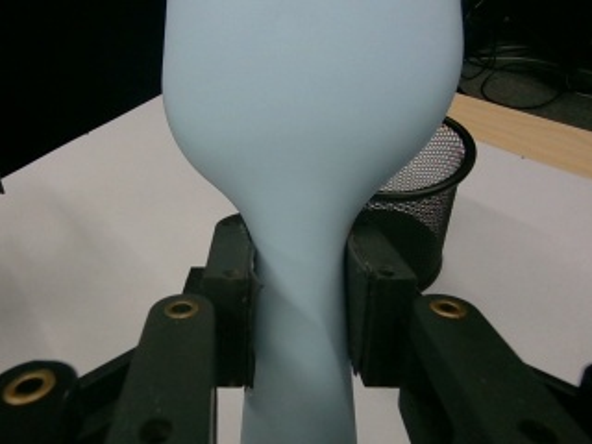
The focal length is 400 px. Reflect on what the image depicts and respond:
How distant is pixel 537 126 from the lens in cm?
42.9

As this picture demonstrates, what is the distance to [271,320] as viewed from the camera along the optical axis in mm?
88

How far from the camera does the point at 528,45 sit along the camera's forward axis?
1693 mm

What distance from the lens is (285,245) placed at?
3.44 inches

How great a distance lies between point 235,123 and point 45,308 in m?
0.300

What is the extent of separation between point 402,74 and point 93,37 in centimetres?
81.3

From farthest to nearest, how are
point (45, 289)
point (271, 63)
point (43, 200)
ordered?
point (43, 200), point (45, 289), point (271, 63)

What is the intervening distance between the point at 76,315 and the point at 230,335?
273mm

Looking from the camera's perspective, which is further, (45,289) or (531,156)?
(531,156)

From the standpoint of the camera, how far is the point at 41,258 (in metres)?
0.337

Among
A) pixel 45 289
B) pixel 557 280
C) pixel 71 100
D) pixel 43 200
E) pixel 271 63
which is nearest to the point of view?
pixel 271 63

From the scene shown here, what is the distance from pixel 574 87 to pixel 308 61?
5.934 feet

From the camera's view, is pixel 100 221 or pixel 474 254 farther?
pixel 100 221

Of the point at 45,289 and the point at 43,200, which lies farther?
the point at 43,200

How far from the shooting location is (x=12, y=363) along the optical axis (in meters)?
0.269

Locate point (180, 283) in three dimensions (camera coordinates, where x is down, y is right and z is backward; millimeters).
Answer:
(48, -90, -306)

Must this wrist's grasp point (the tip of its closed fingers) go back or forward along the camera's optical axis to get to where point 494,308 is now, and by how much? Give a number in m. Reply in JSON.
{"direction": "forward", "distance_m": 0.157}

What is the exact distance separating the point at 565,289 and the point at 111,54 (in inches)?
31.82

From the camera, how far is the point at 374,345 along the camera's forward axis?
79 millimetres

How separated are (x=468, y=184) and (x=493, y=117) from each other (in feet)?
0.461

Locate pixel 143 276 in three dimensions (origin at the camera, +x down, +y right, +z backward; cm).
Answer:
(4.4, -12.3, -31.3)

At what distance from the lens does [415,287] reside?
77 mm

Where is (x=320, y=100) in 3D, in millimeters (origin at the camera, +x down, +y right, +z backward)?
(-23, 5, -78)

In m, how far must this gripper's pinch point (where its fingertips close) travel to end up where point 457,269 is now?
0.215

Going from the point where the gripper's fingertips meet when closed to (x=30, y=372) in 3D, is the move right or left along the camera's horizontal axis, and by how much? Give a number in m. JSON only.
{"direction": "left", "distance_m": 0.036}

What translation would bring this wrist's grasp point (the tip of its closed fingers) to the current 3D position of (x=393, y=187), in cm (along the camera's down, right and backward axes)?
(-3.2, 7.3, -19.5)

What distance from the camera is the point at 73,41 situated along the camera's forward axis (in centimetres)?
68.9
